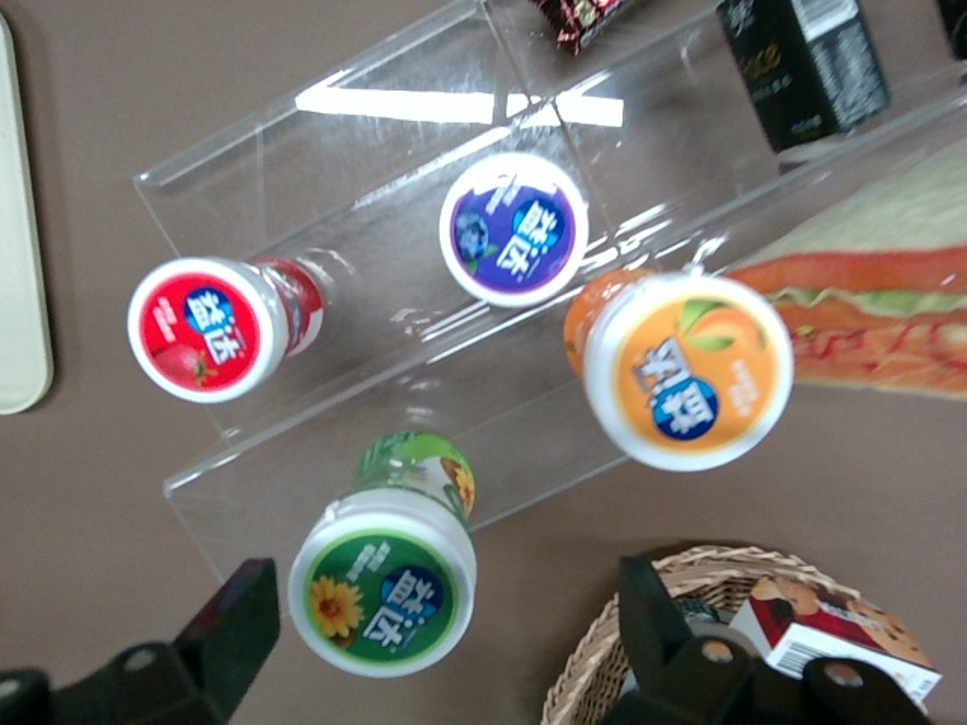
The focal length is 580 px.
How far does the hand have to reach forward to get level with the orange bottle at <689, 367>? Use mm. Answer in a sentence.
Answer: Projected onto the approach axis, the distance from the fingertips to the orange bottle at <689, 367> comes to 8 mm.
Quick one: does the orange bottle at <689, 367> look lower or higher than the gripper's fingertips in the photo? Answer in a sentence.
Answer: In the photo, the orange bottle at <689, 367> appears higher than the gripper's fingertips.
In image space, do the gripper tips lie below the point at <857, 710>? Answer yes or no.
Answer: No.
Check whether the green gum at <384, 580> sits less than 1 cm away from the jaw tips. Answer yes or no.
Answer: No.
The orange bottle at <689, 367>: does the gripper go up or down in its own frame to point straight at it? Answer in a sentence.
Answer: To aim directly at the orange bottle at <689, 367>, the end effector must shift, in its own frame, up.
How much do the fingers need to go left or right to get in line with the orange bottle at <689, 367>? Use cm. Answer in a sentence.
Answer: In the left-right direction, the orange bottle at <689, 367> is displaced from the claw by 6.3 cm right.
